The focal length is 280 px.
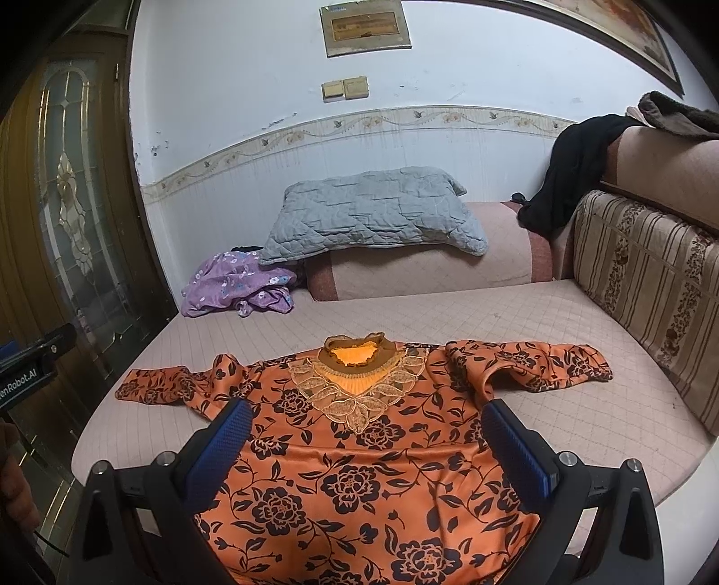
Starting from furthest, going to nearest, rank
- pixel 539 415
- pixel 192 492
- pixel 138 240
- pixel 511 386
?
pixel 138 240, pixel 511 386, pixel 539 415, pixel 192 492

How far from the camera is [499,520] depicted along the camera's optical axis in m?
0.232

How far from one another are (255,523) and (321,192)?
88.9cm

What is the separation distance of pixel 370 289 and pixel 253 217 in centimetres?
63.9

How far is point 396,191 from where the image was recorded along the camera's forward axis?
0.757 metres

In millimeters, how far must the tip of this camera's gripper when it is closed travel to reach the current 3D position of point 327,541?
256

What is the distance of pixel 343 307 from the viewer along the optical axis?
2.546 ft

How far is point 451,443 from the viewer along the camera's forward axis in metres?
0.342

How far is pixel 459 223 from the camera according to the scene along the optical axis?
697 millimetres

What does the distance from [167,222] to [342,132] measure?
0.949 metres

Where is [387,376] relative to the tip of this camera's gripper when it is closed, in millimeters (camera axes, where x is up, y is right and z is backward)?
(-73, 41, -365)

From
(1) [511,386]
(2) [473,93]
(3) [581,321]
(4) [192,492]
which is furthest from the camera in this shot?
(2) [473,93]

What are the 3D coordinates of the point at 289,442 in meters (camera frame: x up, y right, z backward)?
(-0.192, -0.114, -0.379)

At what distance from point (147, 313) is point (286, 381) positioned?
1013mm

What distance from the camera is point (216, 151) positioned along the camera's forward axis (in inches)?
35.40

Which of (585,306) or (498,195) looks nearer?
(585,306)

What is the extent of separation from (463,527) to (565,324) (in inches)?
21.24

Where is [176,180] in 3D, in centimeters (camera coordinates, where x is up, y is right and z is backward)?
(64.2, -88.2, -95.6)

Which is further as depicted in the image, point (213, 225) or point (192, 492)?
point (213, 225)

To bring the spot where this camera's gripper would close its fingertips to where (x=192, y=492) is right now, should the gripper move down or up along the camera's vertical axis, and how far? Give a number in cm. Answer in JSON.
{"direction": "down", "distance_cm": 1.9}

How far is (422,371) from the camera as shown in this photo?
1.623ft

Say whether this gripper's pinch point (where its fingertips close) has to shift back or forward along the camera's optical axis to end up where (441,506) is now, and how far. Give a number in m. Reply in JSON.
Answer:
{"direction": "forward", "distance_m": 0.135}

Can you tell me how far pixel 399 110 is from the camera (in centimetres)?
80.5

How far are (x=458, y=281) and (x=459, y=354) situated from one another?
392 mm

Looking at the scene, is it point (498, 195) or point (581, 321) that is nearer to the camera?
point (581, 321)

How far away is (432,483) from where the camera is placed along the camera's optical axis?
296 mm

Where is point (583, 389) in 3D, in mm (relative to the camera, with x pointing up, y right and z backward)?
(-132, 403, -373)
